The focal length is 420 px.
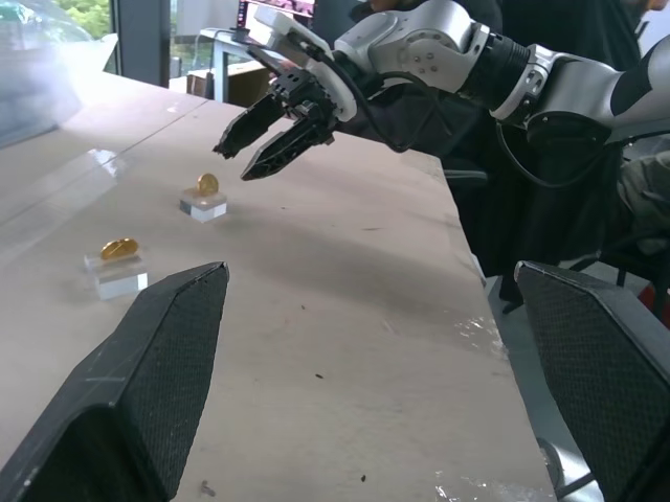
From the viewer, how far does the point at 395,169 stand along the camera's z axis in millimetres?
598

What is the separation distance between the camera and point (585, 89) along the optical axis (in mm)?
324

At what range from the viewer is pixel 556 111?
0.331 meters

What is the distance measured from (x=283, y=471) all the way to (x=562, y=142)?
0.321m

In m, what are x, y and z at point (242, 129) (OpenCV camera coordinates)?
(-0.088, -0.111, 0.387)

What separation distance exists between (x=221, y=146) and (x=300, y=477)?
0.990 feet

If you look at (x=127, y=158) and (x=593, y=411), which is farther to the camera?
(x=127, y=158)

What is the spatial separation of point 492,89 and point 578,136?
3.06 inches

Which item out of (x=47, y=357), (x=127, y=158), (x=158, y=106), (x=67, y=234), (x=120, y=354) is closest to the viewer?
(x=120, y=354)

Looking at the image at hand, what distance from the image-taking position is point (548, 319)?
0.086 metres

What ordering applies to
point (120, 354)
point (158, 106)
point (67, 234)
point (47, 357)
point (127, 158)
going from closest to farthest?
point (120, 354) < point (47, 357) < point (67, 234) < point (127, 158) < point (158, 106)

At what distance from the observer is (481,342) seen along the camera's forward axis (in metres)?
0.307

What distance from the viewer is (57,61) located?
42.3cm

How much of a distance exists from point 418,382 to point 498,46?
26.9 centimetres

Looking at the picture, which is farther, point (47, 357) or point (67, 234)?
point (67, 234)

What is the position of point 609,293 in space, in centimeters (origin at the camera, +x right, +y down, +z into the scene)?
(4.9, 0.8, 7.5)

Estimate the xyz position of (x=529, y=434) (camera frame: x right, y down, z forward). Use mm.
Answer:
(112, 109, 244)

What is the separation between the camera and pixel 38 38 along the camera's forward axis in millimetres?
394

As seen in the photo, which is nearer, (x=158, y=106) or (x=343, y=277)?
(x=343, y=277)

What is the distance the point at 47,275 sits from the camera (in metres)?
0.263

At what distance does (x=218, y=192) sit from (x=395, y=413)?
0.257m

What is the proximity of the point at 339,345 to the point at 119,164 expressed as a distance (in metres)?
0.308

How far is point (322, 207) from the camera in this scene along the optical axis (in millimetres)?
430
